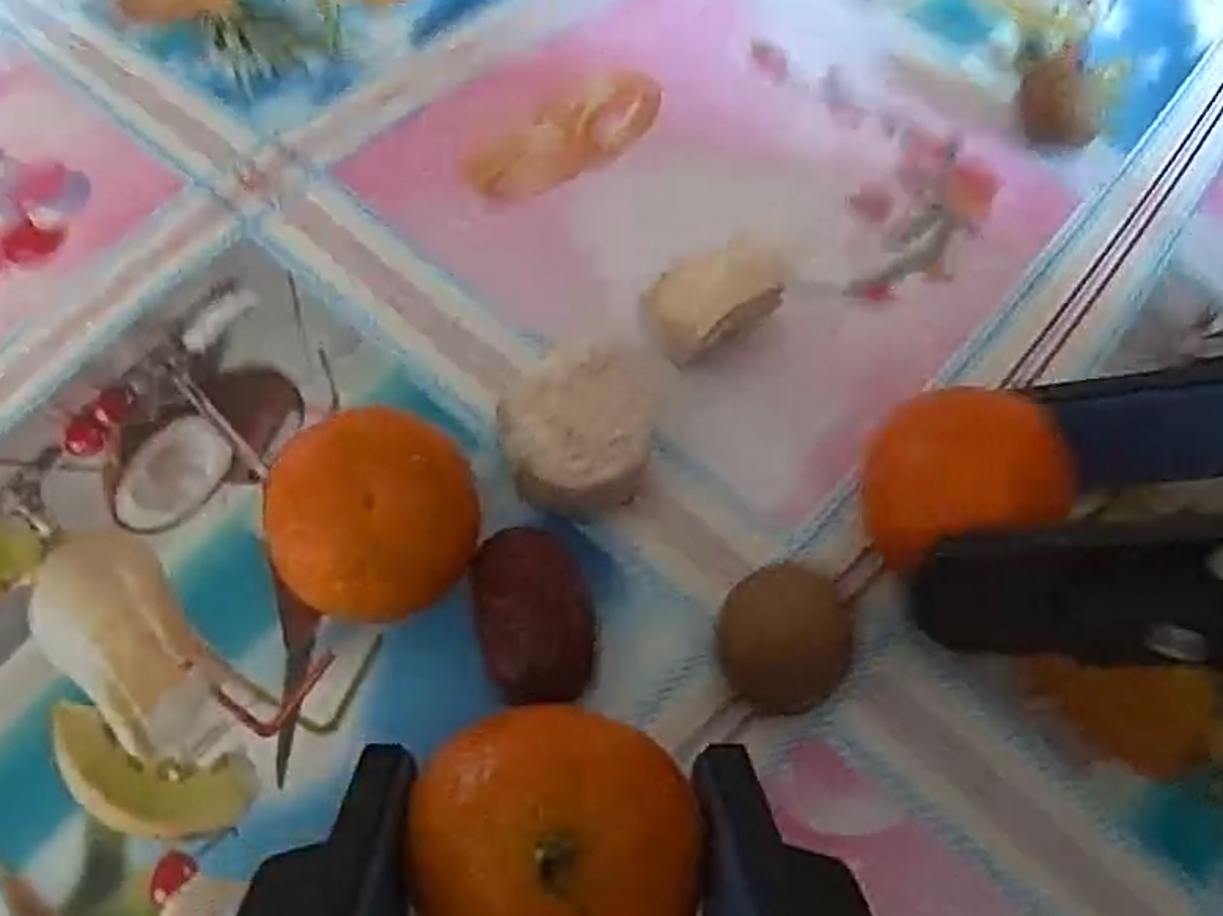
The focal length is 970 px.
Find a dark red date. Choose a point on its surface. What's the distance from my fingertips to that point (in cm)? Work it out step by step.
Where the fingertips would meet: at (545, 787), depth ~ 13.1 cm
Dark red date: at (536, 608), depth ~ 13.7 cm
Forward = object depth - fingertip depth = 13.7 - 13.1 = 0.6 cm
Right of the fingertips ~ -0.1 cm
Down from the fingertips ~ -2.4 cm
Distance = sqrt(forward**2 + right**2 + down**2) = sqrt(0.6**2 + (-0.1)**2 + (-2.4)**2) = 2.5 cm
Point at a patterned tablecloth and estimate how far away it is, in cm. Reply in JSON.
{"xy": [717, 19], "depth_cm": 21.8}
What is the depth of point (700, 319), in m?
0.156
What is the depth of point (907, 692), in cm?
14.2
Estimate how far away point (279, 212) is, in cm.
19.3
